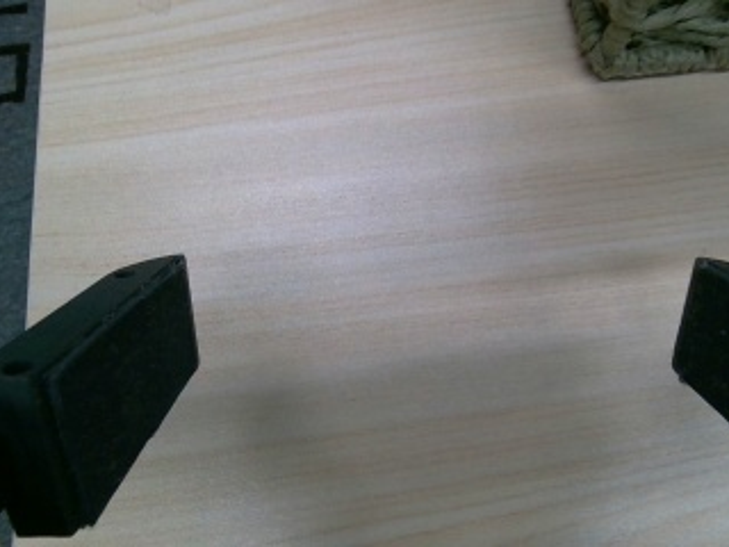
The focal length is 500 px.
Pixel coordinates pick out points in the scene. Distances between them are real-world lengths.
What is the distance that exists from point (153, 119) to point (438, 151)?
0.250 feet

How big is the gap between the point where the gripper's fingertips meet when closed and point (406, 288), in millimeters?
12

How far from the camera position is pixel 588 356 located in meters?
0.112

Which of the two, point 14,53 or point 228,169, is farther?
point 14,53

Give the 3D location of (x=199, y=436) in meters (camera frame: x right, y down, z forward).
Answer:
(-0.037, 0.037, 0.114)

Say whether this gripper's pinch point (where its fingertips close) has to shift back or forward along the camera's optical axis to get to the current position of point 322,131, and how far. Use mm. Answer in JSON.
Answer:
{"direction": "forward", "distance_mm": 21}

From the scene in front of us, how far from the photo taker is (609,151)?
0.407ft

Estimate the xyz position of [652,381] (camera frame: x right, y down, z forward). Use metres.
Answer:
(0.067, 0.025, 0.109)

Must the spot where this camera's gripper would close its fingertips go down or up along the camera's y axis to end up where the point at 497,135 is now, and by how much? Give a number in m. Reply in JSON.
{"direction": "up", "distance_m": 0.038}

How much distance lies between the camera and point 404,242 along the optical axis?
122mm

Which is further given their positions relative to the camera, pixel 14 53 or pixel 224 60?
pixel 14 53

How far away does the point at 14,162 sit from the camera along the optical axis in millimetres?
865

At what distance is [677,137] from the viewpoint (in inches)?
4.87

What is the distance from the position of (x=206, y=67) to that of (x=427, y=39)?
6.1cm

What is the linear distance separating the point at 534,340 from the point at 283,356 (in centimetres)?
5.9

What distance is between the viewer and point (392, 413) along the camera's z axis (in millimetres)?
112

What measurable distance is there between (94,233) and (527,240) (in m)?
0.108

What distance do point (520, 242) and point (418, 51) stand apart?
0.200ft

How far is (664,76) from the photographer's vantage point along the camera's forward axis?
128mm

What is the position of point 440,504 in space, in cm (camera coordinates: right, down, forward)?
(1.7, 5.0, 10.6)

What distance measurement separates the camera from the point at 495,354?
0.113 m

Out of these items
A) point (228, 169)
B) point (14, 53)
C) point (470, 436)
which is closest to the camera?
point (470, 436)

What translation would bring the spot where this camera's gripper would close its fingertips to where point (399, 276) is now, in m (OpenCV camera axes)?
(-0.009, -0.001, 0.009)

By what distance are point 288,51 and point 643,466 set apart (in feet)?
0.450

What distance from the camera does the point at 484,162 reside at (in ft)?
0.413

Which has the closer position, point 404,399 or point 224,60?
point 404,399

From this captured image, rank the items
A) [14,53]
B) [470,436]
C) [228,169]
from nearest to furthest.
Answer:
[470,436] → [228,169] → [14,53]
